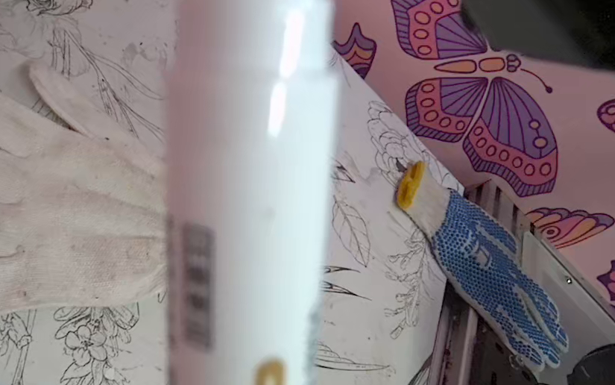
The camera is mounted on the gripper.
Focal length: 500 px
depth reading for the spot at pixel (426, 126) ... 23.8 inches.
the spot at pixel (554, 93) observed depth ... 21.7 inches.
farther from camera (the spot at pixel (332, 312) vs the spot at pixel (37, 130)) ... The spot at pixel (332, 312).
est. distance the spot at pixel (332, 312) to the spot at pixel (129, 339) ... 6.2 inches.
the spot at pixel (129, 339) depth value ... 10.0 inches.
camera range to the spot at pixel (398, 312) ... 16.2 inches.
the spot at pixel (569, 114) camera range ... 22.0 inches.
